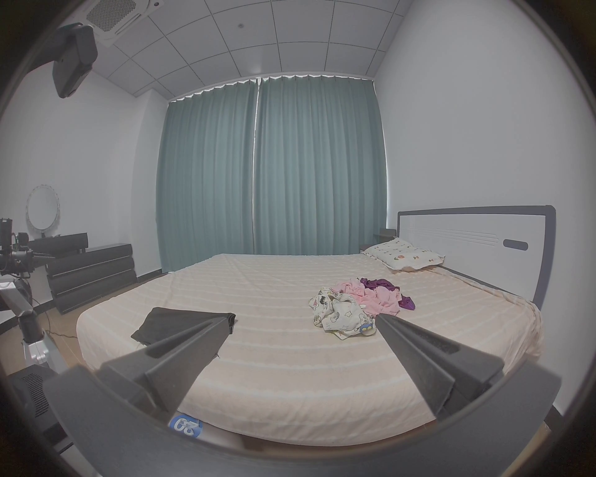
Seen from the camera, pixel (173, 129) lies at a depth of 1.8 m.
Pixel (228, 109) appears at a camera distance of 1.8 m.
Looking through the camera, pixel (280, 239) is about 2.0 m away.
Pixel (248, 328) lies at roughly 0.5 m from the camera.
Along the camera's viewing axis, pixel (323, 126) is 1.8 m out.
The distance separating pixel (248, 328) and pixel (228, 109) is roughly 2.6 m.
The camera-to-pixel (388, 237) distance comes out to 1.7 m.
